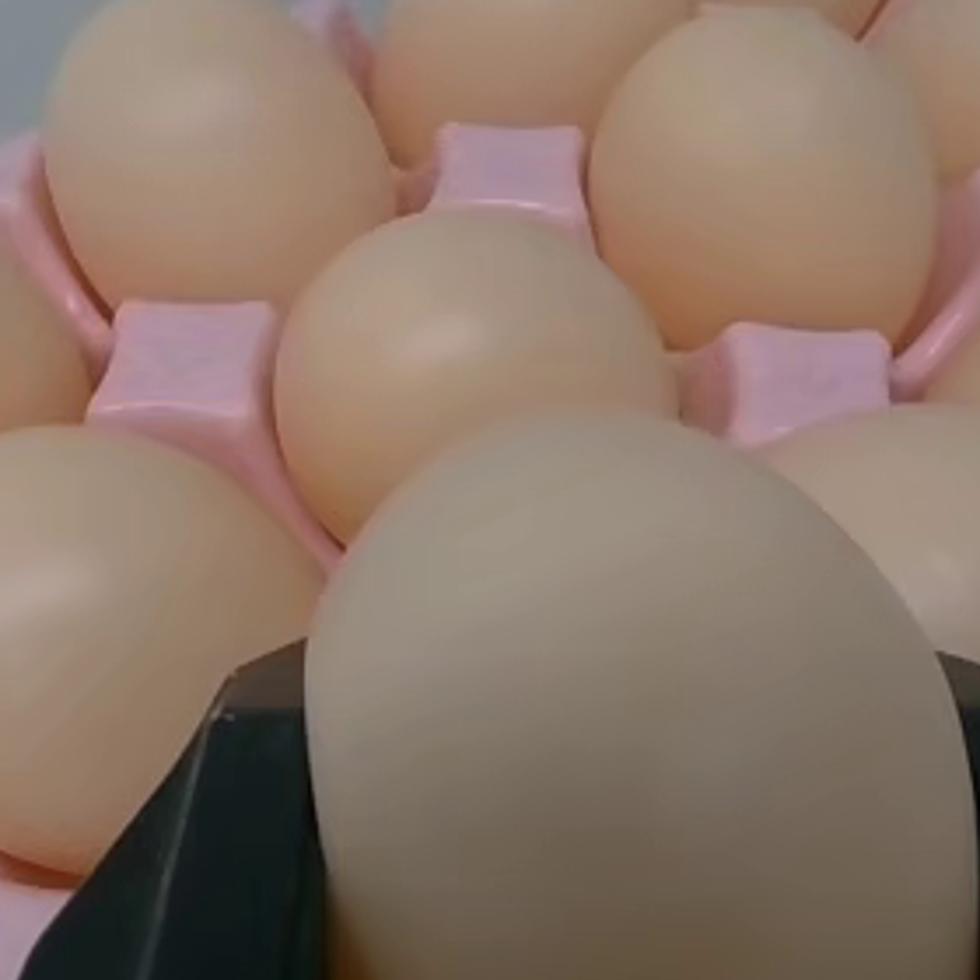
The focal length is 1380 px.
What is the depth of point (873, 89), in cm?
14.9
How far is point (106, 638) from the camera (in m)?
0.107
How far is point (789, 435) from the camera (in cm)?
12.1
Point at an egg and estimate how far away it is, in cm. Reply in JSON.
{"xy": [642, 778], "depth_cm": 6.4}
